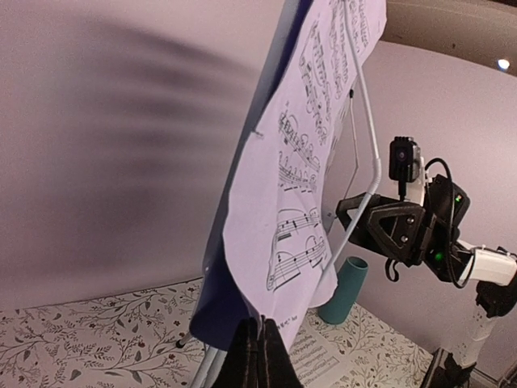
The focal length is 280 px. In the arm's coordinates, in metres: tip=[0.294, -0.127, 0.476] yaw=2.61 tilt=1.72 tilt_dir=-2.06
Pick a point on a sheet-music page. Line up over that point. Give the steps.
Sheet-music page: pixel (271, 193)
Where the gripper would land: (256, 329)
Gap right in the image ≈ -0.008 m, ignoring height (the point only appears right of the landing spot because of the viewpoint)
Gap up in the image ≈ 0.021 m
Image right, in the arm's axes = (cos(yaw), sin(yaw)) = (cos(2.61), sin(2.61)) = (-0.862, 0.507)
Image up, in the arm's axes = (-sin(yaw), cos(yaw)) = (-0.507, -0.862)
Move = gap right × image right + gap up × image up = -0.008 × (-0.862, 0.507) + 0.021 × (-0.507, -0.862) = (-0.004, -0.022) m
New position = tip + move = (0.294, -0.127) + (-0.004, -0.022) = (0.290, -0.149) m
Length of the move = √((-0.004)² + (-0.022)²) = 0.022 m
Lined up before the move (within 0.02 m)? 0.022 ≥ 0.02, so no
